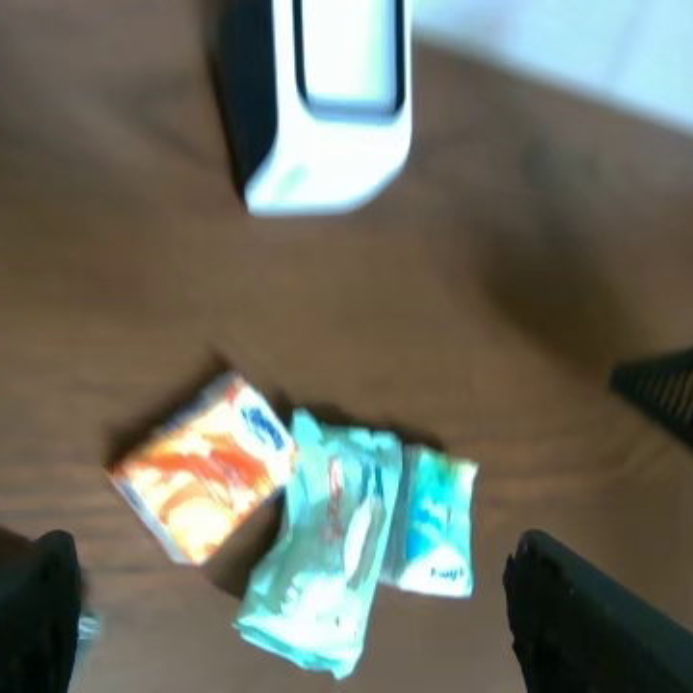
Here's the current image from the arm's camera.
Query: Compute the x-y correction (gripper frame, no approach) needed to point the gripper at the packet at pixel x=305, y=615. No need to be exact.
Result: Right 1 centimeter and down 16 centimeters.
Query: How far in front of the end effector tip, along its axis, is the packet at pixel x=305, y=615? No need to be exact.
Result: 13 centimeters.
